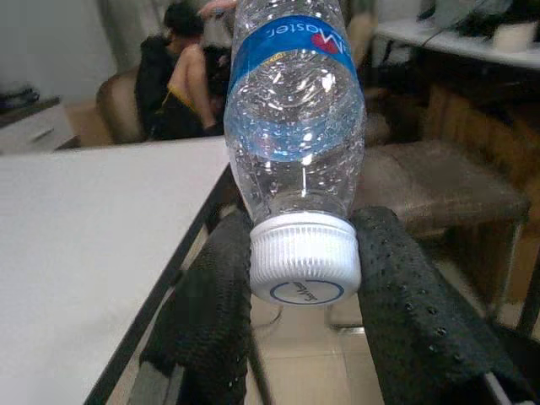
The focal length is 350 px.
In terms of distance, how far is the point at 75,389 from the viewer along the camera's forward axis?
0.663 ft

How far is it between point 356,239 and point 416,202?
78.6cm

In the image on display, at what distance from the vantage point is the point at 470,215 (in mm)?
779

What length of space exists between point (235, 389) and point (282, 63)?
0.092 metres

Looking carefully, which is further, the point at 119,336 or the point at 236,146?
the point at 119,336

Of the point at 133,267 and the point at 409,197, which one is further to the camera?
the point at 409,197

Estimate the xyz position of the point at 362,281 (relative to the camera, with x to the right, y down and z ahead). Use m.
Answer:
(0.022, 0.019, 0.081)

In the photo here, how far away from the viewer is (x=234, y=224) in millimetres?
93

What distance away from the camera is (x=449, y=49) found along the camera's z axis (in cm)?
93.1

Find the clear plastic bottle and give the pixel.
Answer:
(295, 136)

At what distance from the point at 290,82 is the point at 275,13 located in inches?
1.41

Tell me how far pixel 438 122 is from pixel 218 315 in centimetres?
137.2

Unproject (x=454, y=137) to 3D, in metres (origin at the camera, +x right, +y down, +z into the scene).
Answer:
(0.603, -0.206, 1.123)

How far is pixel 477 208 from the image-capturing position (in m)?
0.777

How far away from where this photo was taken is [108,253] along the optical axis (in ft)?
1.041

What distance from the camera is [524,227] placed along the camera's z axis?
2.578 feet

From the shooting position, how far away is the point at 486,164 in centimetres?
89.3

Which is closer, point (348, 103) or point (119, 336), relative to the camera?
point (348, 103)
